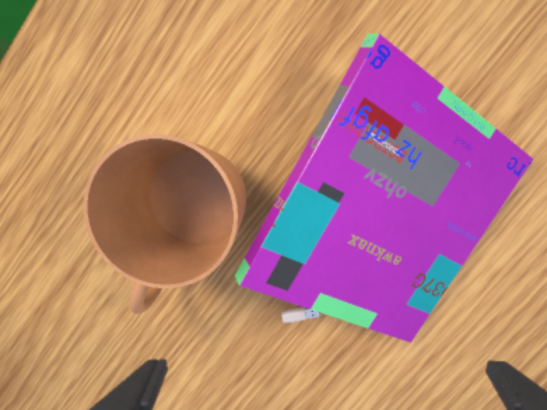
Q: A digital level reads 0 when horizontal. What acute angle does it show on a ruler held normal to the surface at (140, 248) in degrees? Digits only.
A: 5
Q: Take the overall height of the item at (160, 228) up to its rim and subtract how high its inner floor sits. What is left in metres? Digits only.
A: 0.087
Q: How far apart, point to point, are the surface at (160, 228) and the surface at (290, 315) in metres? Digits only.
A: 0.130
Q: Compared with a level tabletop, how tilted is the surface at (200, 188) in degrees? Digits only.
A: 0
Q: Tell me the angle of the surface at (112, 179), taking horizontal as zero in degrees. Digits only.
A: 85
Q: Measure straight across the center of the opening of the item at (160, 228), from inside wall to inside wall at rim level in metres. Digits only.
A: 0.092
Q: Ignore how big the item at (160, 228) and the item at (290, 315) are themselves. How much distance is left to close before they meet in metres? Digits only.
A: 0.080
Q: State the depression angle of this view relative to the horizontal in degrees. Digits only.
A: 81
